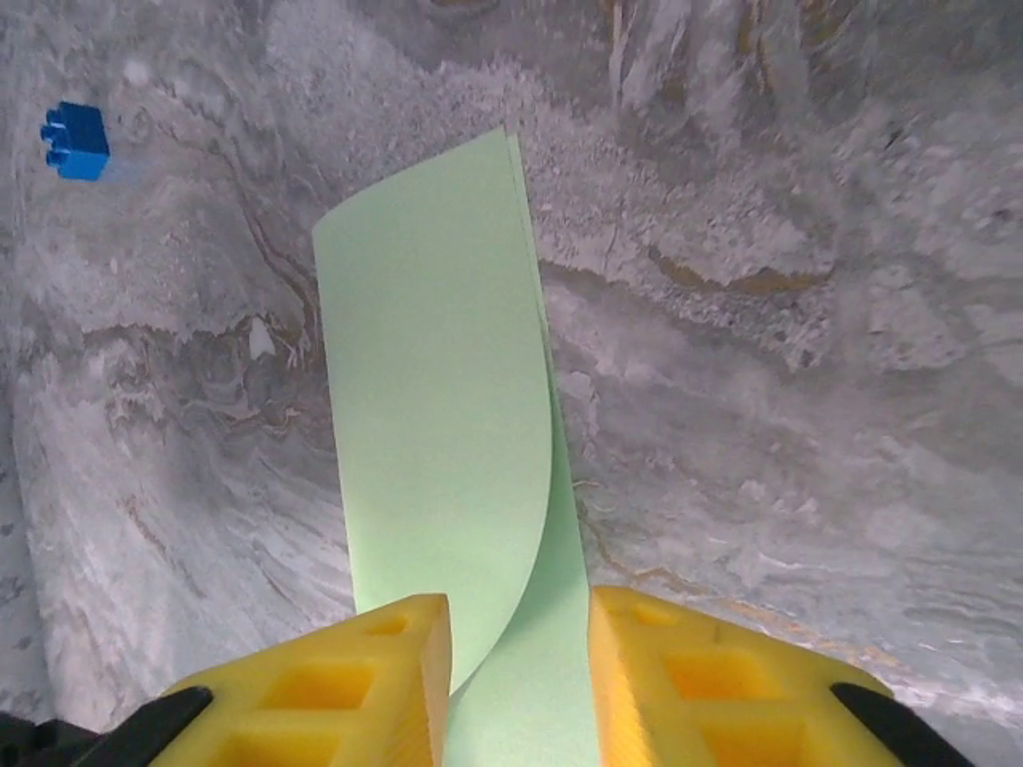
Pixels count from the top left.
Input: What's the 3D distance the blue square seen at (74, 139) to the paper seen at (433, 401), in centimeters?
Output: The distance of the blue square seen at (74, 139) from the paper seen at (433, 401) is about 30.9 cm.
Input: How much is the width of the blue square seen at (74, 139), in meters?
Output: The true width of the blue square seen at (74, 139) is 0.035 m.
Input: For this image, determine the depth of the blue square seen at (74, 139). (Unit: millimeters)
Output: From where the picture was taken, the blue square seen at (74, 139) is about 353 mm away.
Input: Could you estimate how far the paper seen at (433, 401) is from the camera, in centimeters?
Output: The distance between the lens and the paper seen at (433, 401) is 20.0 cm.
